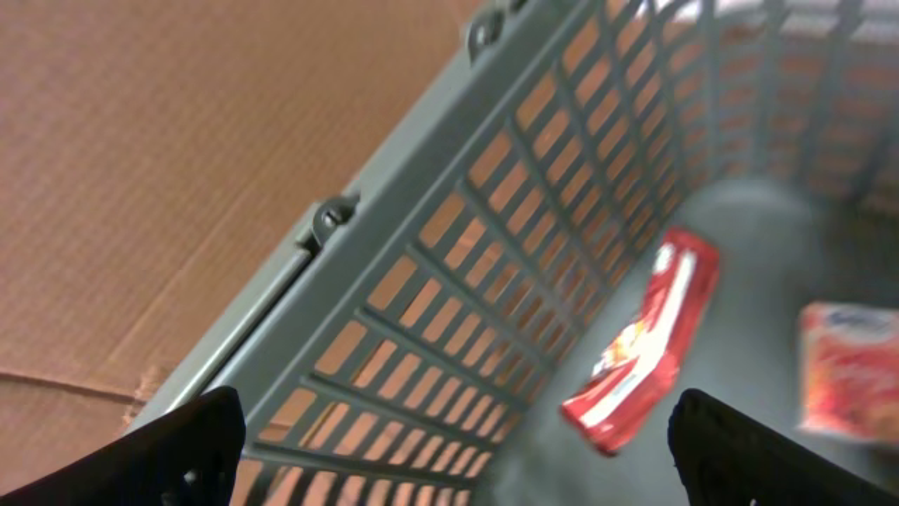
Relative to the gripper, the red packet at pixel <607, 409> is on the right.
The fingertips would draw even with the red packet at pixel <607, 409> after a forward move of 6.4 in.
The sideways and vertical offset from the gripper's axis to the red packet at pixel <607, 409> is 4.2 in right and 6.3 in down.
